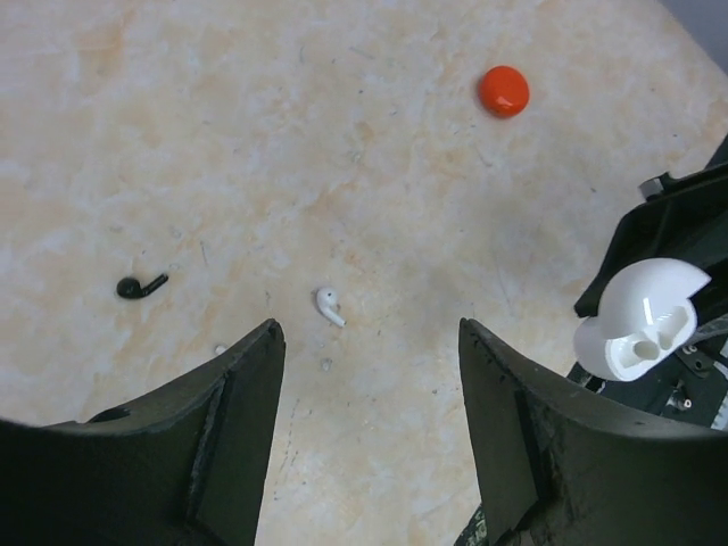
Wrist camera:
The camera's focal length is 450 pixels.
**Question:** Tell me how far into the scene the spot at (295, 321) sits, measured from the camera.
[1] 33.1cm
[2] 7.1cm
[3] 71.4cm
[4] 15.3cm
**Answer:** 1

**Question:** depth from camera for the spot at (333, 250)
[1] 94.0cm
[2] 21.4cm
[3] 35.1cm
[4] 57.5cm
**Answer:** 3

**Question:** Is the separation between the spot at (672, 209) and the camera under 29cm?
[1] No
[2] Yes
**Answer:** 2

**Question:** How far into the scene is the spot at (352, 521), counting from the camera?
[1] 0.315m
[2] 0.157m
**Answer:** 1

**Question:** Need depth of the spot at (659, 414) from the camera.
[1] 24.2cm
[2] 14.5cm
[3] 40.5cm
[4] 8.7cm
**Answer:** 3

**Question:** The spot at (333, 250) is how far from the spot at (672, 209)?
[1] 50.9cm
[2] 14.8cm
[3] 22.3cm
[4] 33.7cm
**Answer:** 3

